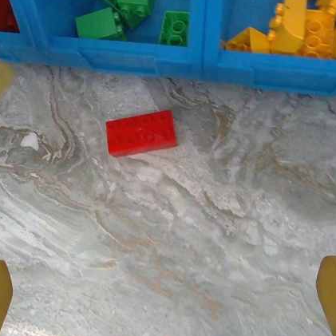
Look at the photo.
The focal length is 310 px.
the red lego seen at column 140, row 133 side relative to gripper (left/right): left
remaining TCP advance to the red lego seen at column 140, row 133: 0.201 meters
